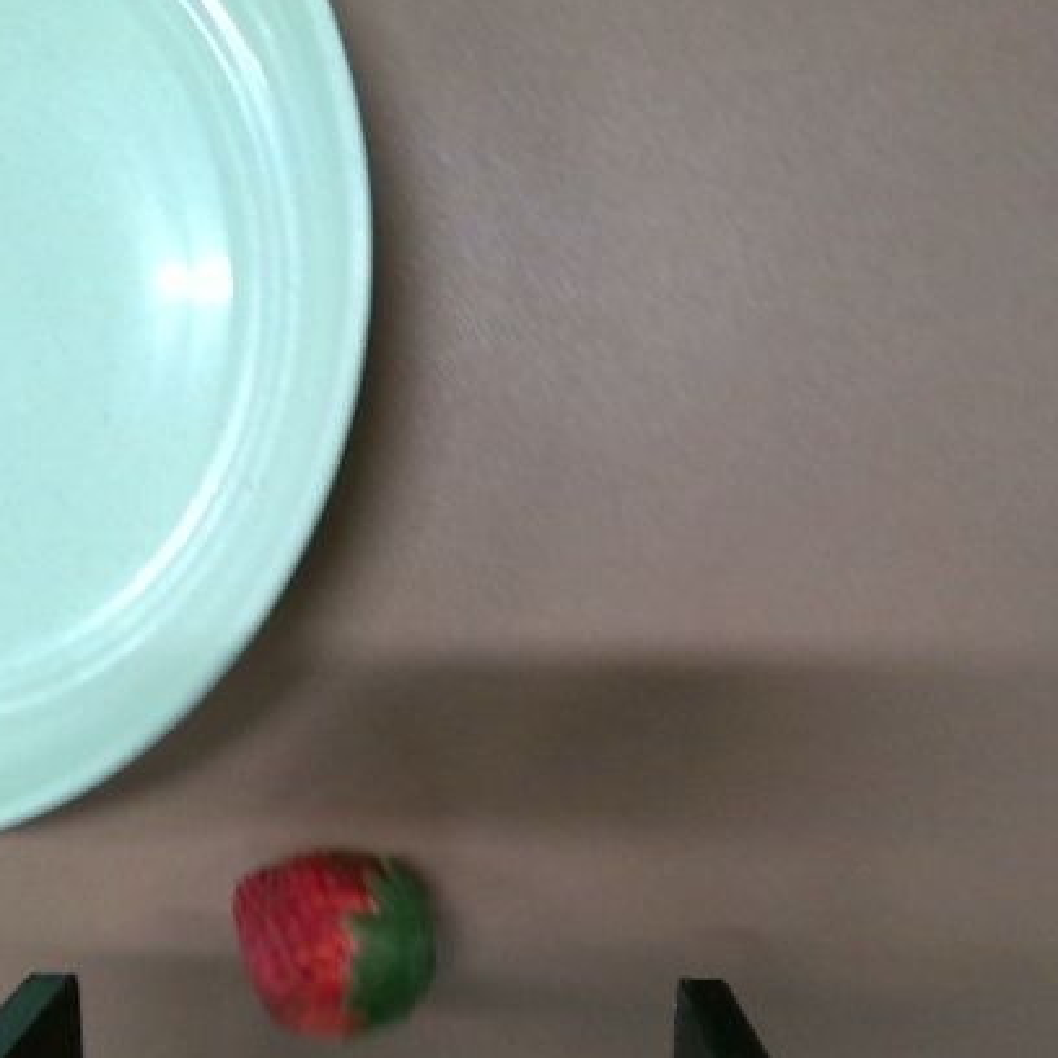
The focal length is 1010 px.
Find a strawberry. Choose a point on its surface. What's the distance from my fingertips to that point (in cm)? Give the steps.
Where the fingertips would meet: pixel (380, 1000), depth ≈ 16.4 cm
Strawberry: pixel (335, 921), depth ≈ 16.9 cm
Forward = object depth - fingertip depth = 16.9 - 16.4 = 0.5 cm
Right of the fingertips ≈ -0.8 cm
Down from the fingertips ≈ -1.2 cm
Straight-line distance = √(forward² + right² + down²) = √(0.5² + (-0.8)² + (-1.2)²) = 1.5 cm
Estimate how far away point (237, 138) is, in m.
0.167
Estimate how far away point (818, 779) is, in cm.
17.4
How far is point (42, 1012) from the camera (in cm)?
13.7
